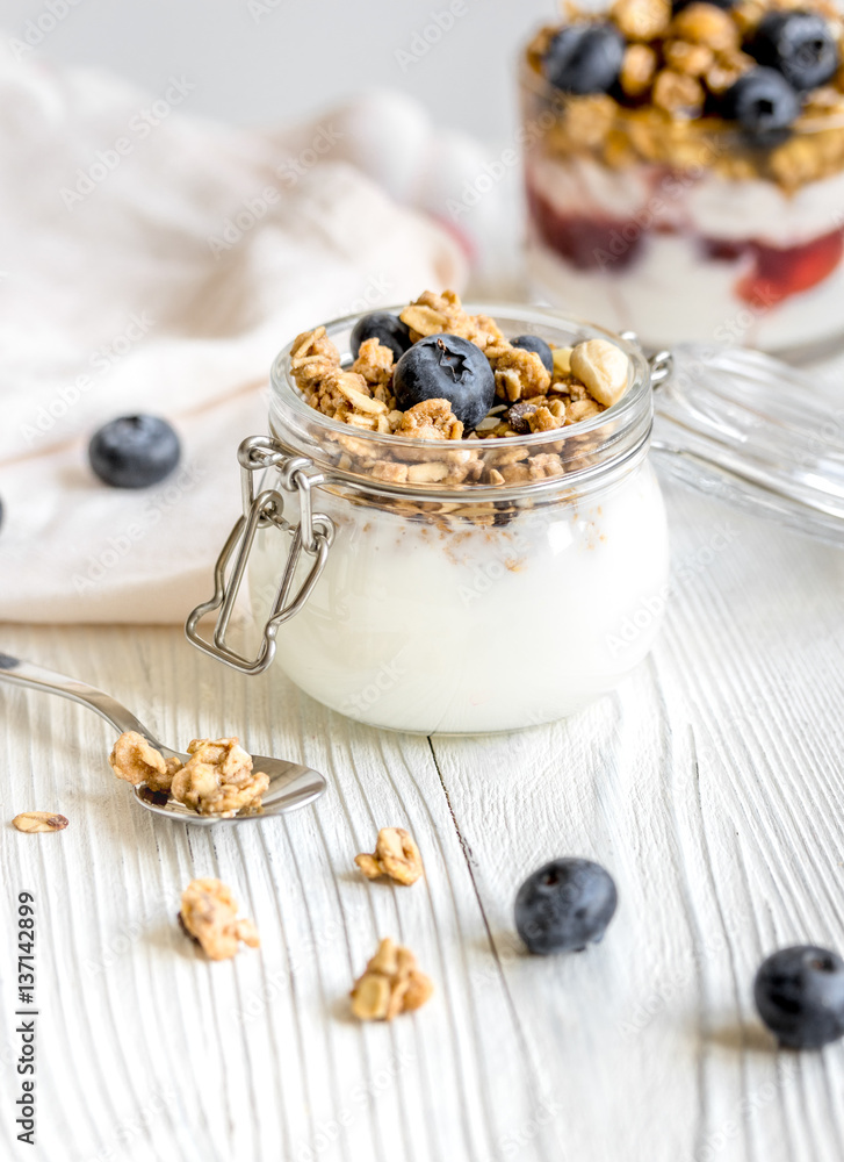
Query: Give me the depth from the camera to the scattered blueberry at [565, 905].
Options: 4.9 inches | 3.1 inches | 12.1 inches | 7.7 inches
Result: 12.1 inches
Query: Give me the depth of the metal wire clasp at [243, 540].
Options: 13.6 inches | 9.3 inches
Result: 13.6 inches
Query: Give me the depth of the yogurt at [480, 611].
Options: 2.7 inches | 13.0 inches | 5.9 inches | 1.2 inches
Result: 13.0 inches
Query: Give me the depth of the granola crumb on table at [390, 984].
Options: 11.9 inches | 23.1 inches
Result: 11.9 inches
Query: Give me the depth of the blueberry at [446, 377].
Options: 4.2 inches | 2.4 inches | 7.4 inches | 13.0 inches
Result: 13.0 inches
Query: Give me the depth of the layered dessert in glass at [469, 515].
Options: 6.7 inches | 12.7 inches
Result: 12.7 inches
